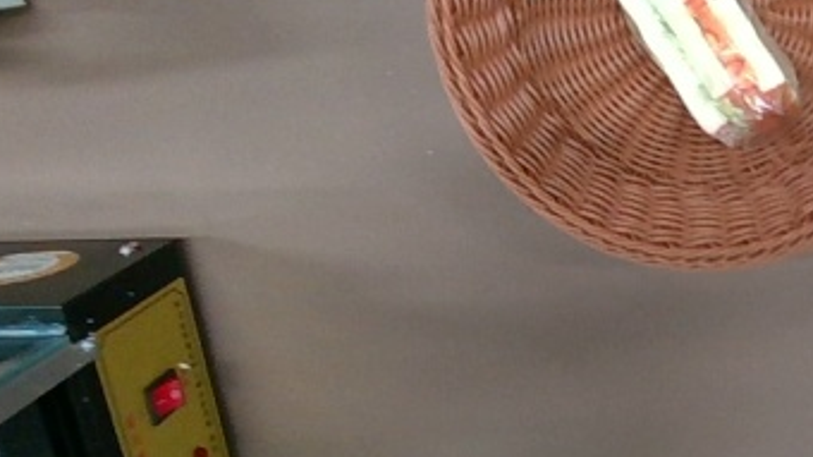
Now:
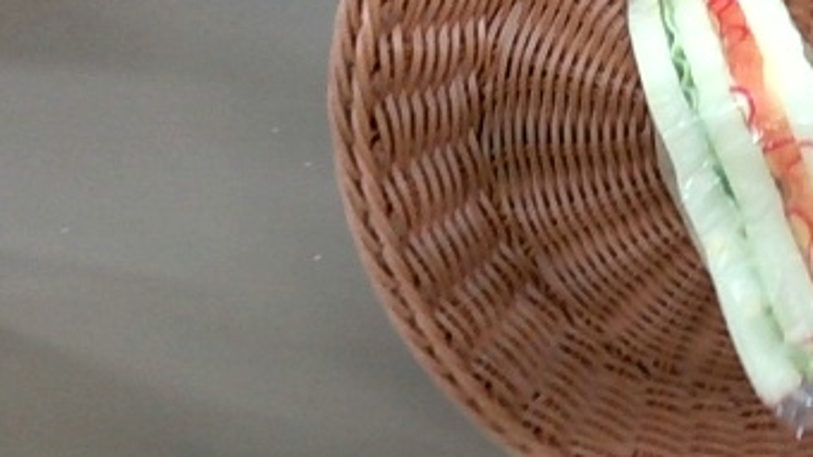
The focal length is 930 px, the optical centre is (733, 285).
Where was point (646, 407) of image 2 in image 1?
[656, 200]
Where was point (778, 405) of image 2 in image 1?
[716, 135]
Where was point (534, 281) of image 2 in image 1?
[570, 134]
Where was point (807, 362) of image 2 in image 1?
[727, 108]
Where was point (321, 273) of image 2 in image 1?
[434, 162]
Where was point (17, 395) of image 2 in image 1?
[254, 288]
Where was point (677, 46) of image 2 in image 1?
out of view
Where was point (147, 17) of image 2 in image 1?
[299, 17]
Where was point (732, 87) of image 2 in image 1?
out of view
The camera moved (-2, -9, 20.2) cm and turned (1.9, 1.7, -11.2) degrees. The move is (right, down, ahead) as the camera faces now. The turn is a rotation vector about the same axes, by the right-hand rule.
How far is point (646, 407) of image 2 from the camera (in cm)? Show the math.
Match in image 1: (656, 200)
Lens distortion: small
Without the rotation = (656, 200) rotated by (-1.9, -1.7, 11.2) degrees = (644, 215)
Shift in y = 215 − 407 = -192 px
Pixels from centre = 215 − 285 = -70 px
Depth = (focal length × move down − pixels from centre × move ahead) / shift = (930 × (-9) − (-70) × 20.2) / (-192) = (-8370 − (-1414)) / (-192) = -6956 / (-192) = 36.2 cm
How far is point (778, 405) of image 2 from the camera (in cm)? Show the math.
Match in image 1: (716, 135)
Lens distortion: small
Without the rotation = (716, 135) rotated by (-1.9, -1.7, 11.2) degrees = (715, 163)
Shift in y = 163 − 405 = -242 px
Pixels from centre = 163 − 285 = -122 px
Depth = (focal length × move down − pixels from centre × move ahead) / shift = (930 × (-9) − (-122) × 20.2) / (-242) = (-8370 − (-2464.4)) / (-242) = -5905.6 / (-242) = 24.4 cm
